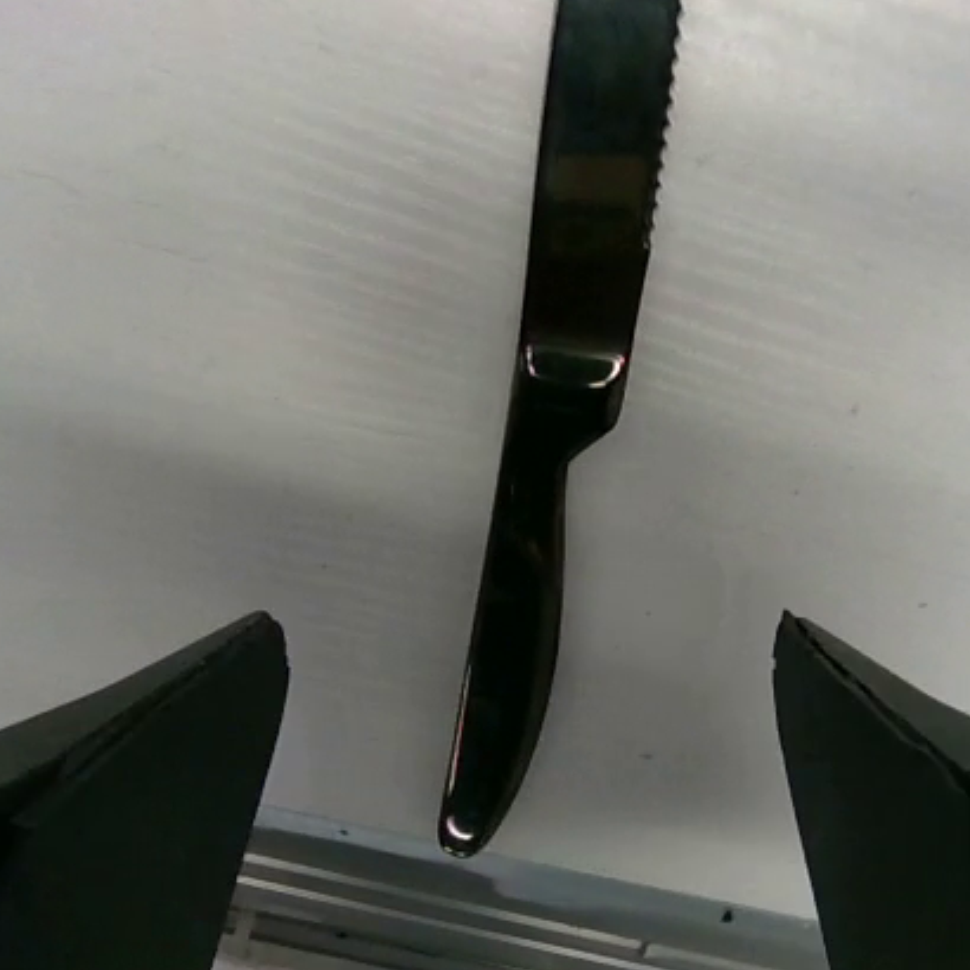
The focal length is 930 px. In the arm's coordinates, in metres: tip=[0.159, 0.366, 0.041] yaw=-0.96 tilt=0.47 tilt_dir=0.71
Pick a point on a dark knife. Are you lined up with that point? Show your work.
Dark knife: at (618, 1)
Going straight down, the gripper lands at: (541, 575)
Offset right in the picture ≈ 0.012 m
Offset up in the picture ≈ 0.093 m
Picture right, in the arm's axes = (cos(yaw), sin(yaw)) = (cos(-0.96), sin(-0.96)) = (0.574, -0.819)
Picture up, in the arm's axes = (-sin(yaw), cos(yaw)) = (0.819, 0.574)
Move = offset right · picture right + offset up · picture up = 0.012 · (0.574, -0.819) + 0.093 · (0.819, 0.574) = (0.083, 0.044) m
Goal = tip + move = (0.159, 0.366) + (0.083, 0.044) = (0.242, 0.410) m
Length of the move = √(0.083² + 0.044²) = 0.094 m
Lined up (within 0.02 m)? 0.094 ≥ 0.02, so no
